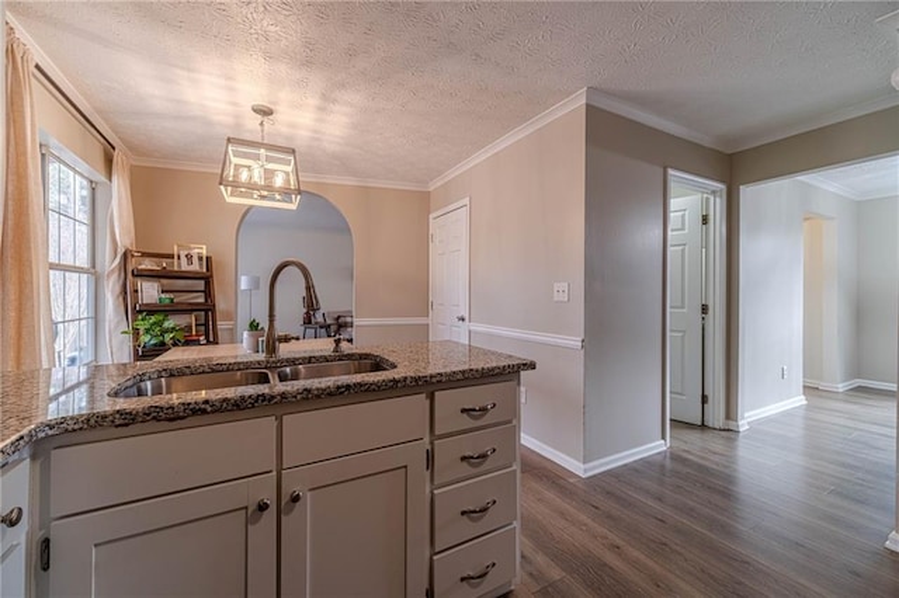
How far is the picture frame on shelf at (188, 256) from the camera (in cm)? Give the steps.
Edges: (173, 257), (207, 257)
Physical span ≈ 32.8 cm
Span in pixels = 207 - 173 = 34 px
Focal length ≈ 380 px
Distance = focal length * physical span / span in pixels = 380 * 32.8 / 34 = 366.6 cm
